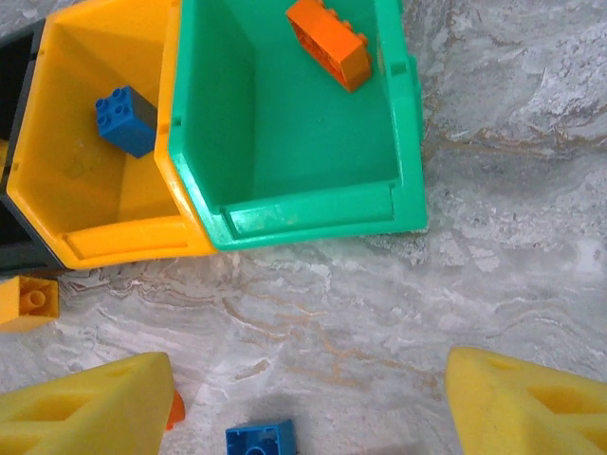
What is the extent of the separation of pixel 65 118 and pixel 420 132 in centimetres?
24.3

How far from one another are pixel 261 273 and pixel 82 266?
125 mm

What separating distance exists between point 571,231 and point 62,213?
306mm

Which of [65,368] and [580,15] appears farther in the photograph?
[65,368]

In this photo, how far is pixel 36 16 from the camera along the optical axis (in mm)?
432

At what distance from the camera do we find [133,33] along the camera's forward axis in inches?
10.69

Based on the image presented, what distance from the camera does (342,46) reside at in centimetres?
22.4

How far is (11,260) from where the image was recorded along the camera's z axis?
0.895 feet

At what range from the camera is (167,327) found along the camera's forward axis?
0.835 ft

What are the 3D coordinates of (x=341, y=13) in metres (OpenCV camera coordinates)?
(0.026, -0.150, 0.258)

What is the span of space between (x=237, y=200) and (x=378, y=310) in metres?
0.11

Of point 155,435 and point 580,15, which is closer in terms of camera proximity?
point 155,435

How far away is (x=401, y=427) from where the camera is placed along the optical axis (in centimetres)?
18.9

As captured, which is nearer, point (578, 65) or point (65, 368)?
point (578, 65)

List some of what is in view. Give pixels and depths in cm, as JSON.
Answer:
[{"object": "blue lego", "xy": [123, 120], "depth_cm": 26.5}, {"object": "green container", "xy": [285, 142], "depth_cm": 25.7}, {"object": "orange lego", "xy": [327, 43], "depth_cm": 22.8}]

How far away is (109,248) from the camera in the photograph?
0.24 m

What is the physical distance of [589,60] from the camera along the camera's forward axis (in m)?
0.21

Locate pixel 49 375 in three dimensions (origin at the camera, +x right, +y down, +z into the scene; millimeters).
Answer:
(-194, 113, 279)
